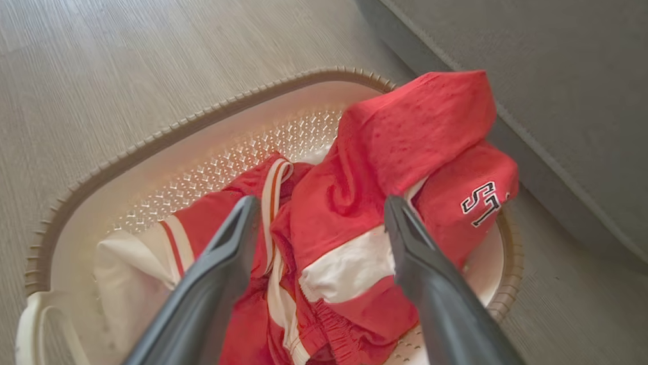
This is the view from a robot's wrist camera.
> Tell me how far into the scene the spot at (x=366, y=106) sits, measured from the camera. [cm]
25.4 cm
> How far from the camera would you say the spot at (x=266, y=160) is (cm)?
29.3 cm
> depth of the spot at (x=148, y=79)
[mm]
423 mm
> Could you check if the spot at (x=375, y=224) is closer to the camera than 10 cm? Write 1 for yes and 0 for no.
0
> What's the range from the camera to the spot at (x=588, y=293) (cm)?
38.9 cm
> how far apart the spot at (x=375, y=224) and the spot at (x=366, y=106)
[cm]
9.6 cm
